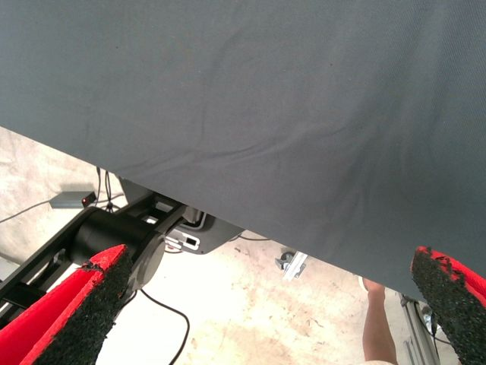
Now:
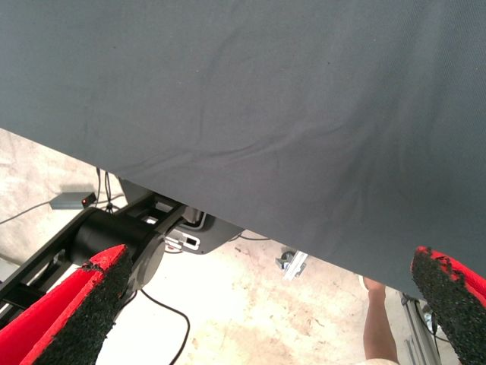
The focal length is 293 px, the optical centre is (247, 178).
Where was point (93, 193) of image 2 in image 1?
[93, 192]
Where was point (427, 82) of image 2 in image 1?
[429, 84]
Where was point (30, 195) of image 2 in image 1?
[30, 194]
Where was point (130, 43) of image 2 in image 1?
[133, 43]
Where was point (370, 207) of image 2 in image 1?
[372, 209]
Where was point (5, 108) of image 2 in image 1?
[7, 107]
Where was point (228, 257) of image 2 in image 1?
[228, 257]
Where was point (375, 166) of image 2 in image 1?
[376, 168]
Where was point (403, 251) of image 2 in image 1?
[404, 252]
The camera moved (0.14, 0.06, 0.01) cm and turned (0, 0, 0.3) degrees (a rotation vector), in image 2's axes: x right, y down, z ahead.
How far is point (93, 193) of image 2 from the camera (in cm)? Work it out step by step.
Same point in image 1: (93, 192)
Lens distortion: small
Corrected for the turn = (93, 192) rotated by (0, 0, -0.3) degrees = (93, 193)
Disparity in x = 93 − 93 = 0 px, too small to triangulate
Depth by eye ≈ 164.1 cm
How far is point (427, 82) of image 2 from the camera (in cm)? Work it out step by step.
Same point in image 1: (429, 84)
Lens distortion: small
Corrected for the turn = (429, 84) rotated by (0, 0, -0.3) degrees = (429, 83)
Disparity in x = 429 − 427 = 2 px, too small to triangulate
Depth by eye ≈ 22.7 cm
